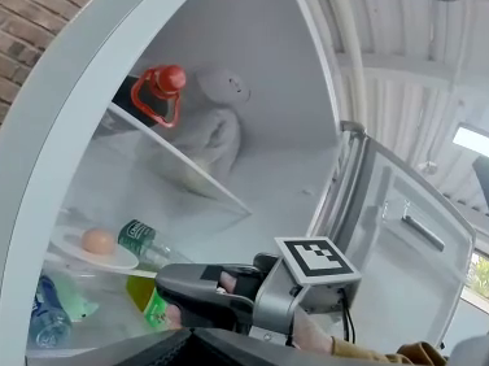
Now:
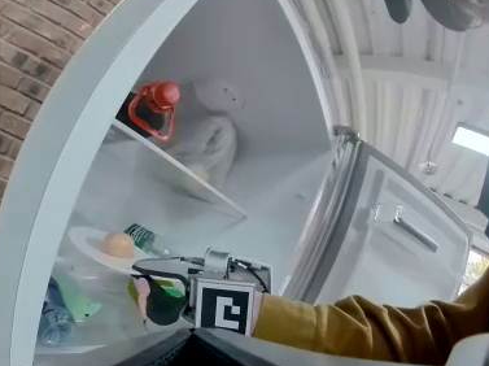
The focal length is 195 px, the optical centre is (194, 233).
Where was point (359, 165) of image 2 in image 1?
[367, 162]
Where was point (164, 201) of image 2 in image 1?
[164, 197]
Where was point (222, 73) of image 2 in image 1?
[228, 63]
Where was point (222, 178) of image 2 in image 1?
[225, 173]
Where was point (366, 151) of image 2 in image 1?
[373, 147]
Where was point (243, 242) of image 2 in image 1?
[247, 239]
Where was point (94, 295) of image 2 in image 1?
[90, 294]
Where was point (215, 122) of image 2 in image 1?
[219, 115]
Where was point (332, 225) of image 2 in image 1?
[339, 222]
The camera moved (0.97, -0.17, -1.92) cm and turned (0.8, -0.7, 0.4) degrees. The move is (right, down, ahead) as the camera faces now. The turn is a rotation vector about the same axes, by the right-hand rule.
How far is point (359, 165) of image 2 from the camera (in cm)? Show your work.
In image 1: (367, 162)
Lens distortion: too large to triangulate
Depth: about 34.4 cm
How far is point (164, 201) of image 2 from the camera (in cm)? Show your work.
In image 1: (164, 197)
Lens distortion: small
Without the rotation = (164, 197) rotated by (-0.8, 0.7, -0.4) degrees = (166, 200)
Parallax in x = 166 - 164 = 2 px, too small to triangulate
Depth: about 64.8 cm
